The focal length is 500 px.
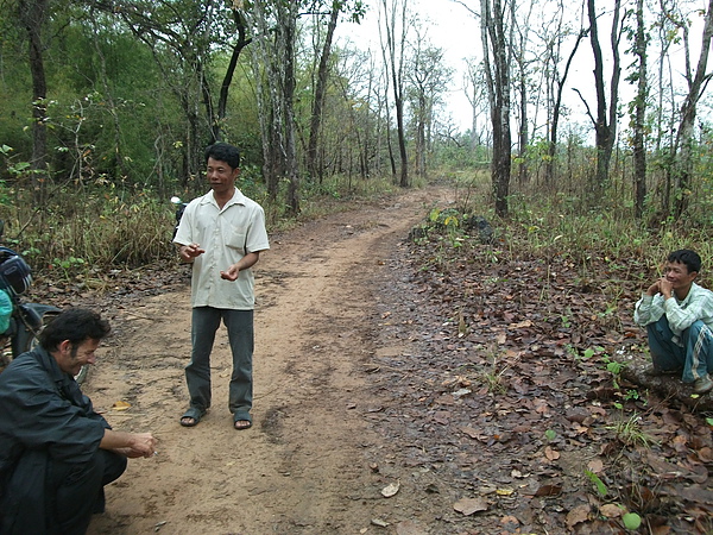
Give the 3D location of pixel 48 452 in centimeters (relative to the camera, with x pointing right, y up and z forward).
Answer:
(-142, -85, 231)

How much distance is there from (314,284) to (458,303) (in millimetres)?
2554

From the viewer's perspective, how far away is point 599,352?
4.58 m

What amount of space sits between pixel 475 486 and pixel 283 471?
1225 millimetres

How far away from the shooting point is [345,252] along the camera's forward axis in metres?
10.7

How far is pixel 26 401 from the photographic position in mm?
2262

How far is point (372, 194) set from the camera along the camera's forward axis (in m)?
21.2

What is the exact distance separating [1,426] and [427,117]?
3408cm

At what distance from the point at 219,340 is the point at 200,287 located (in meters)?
2.13

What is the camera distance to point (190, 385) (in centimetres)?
380

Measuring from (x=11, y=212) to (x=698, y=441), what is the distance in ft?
31.8

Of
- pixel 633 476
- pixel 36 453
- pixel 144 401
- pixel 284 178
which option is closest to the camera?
pixel 36 453

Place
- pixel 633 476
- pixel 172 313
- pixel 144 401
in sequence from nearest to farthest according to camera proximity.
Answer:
pixel 633 476
pixel 144 401
pixel 172 313

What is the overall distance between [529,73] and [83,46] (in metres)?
17.7

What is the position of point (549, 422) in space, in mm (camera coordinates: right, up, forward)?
(1418, -1139, 3682)

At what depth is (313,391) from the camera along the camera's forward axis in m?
4.46

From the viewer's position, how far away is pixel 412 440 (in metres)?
3.65

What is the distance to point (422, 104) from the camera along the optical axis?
30688mm

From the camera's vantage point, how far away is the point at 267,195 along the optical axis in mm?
14508

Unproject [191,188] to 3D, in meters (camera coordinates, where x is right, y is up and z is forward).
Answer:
(-4.84, 2.32, 14.73)

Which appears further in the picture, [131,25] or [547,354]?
[131,25]

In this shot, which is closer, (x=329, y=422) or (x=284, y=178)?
(x=329, y=422)

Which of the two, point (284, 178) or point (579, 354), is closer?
point (579, 354)
